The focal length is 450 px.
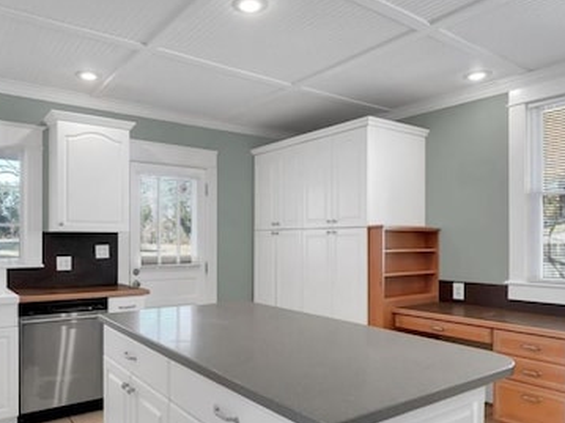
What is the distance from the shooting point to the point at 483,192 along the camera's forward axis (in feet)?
12.7

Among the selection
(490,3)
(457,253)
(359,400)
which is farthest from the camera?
(457,253)

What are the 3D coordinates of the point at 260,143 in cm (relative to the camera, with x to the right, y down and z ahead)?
(-27, -73, 505)

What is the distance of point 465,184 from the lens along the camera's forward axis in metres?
3.98

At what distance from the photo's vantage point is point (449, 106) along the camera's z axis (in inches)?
161

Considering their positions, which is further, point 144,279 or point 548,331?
point 144,279

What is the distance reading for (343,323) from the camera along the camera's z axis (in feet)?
7.11

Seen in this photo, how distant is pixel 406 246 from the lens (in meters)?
4.12

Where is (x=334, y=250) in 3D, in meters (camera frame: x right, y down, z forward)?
(0.43, 0.35, 4.04)

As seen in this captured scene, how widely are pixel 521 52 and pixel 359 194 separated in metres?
1.41

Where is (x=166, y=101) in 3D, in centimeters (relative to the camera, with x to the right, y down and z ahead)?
(-104, -96, 397)

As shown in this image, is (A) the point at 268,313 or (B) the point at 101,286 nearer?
(A) the point at 268,313

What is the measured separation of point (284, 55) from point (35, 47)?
1.60m

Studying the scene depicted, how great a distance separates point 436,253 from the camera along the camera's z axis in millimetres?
4143

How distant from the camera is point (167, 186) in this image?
436cm

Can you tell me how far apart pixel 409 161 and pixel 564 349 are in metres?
1.86

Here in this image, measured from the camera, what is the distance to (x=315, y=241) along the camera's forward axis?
4222 mm

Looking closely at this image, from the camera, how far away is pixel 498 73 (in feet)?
11.8

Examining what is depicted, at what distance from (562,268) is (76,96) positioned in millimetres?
3988

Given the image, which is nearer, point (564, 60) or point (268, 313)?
point (268, 313)

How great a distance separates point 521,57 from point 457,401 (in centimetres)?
271

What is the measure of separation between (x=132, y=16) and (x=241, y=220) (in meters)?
2.67

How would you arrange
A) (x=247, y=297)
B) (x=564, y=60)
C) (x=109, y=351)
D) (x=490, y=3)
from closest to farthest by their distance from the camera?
(x=109, y=351) → (x=490, y=3) → (x=564, y=60) → (x=247, y=297)
